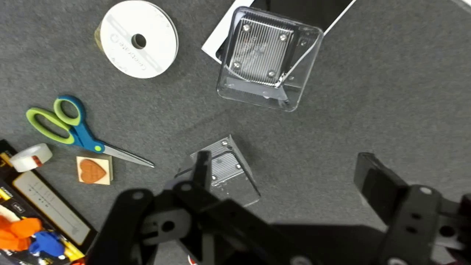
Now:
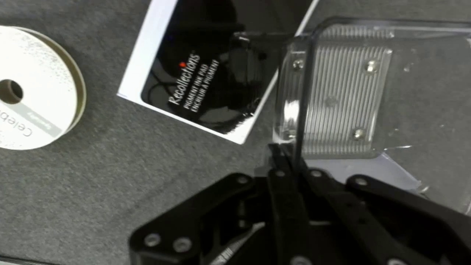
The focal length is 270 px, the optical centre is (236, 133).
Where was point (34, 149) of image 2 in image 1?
[140, 79]
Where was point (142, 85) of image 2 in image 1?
[214, 48]
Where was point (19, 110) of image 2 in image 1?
[141, 53]
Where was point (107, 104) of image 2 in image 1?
[189, 57]
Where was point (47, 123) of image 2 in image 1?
[156, 63]
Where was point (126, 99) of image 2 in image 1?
[202, 56]
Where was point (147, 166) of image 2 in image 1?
[206, 101]
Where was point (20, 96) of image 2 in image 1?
[144, 45]
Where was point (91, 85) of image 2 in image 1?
[182, 43]
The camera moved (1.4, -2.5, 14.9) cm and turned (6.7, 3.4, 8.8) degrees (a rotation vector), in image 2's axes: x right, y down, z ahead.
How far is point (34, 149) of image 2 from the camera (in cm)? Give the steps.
In image 1: (140, 79)
Lens distortion: small
Without the rotation = (140, 79) rotated by (-6.7, -3.4, -8.8) degrees = (118, 127)
Shift in x = 118 − 34 = 84 px
Pixels from centre = 118 − 236 = -118 px
Depth = (focal length × move right − pixels from centre × move ahead) ÷ shift = (270 × 1.4 − (-118) × 14.9) ÷ 84 = (378 − (-1758.2)) ÷ 84 = 2136.2 ÷ 84 = 25.4 cm
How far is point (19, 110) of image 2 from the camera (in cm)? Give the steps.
In image 1: (141, 53)
Lens distortion: small
Without the rotation = (141, 53) rotated by (-6.7, -3.4, -8.8) degrees = (116, 101)
Shift in x = 116 − 19 = 97 px
Pixels from centre = 116 − 236 = -120 px
Depth = (focal length × move right − pixels from centre × move ahead) ÷ shift = (270 × 1.4 − (-120) × 14.9) ÷ 97 = (378 − (-1788)) ÷ 97 = 2166 ÷ 97 = 22.3 cm
